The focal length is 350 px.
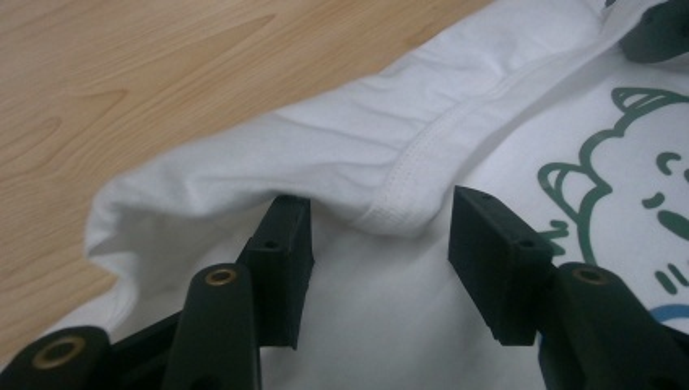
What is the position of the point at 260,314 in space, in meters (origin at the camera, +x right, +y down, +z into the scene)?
(-0.018, 0.025, 0.074)

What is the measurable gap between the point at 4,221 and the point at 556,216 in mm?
172

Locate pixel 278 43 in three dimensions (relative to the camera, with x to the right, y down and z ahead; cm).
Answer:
(-2.9, -6.7, 15.4)

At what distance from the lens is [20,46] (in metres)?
0.151

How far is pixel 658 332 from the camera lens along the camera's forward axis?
0.054 metres

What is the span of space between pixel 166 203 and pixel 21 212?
0.063 meters

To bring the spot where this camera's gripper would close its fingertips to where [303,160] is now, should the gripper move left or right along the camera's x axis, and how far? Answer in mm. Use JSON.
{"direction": "left", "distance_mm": 22}

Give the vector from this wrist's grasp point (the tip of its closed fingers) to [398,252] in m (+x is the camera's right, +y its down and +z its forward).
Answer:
(0.005, 0.008, -0.020)

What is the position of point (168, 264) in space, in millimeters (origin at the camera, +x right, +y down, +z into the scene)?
(-47, 18, 93)

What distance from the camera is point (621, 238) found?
11.1 cm

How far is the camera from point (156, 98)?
0.139 meters

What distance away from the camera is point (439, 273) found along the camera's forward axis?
0.091 m

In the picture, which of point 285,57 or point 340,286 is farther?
point 285,57

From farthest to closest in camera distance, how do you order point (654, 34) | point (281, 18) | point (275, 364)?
1. point (281, 18)
2. point (654, 34)
3. point (275, 364)

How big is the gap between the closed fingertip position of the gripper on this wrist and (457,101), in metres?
0.051

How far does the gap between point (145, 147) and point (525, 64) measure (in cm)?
14.8

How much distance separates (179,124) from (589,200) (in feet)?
0.462

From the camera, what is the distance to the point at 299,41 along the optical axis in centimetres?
15.5

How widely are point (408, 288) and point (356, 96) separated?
0.228 ft

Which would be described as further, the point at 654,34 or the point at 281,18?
the point at 281,18

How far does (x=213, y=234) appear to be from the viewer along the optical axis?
97 mm

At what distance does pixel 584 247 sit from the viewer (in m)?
0.095

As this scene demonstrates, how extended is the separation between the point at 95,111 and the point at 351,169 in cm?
10.8

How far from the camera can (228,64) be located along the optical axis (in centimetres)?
14.8

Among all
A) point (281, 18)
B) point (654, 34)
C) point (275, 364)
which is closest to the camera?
point (275, 364)

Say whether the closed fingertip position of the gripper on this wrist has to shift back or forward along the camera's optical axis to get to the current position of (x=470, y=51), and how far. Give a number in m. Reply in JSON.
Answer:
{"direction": "forward", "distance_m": 0.028}

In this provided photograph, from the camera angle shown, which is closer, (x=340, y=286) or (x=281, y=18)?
(x=340, y=286)
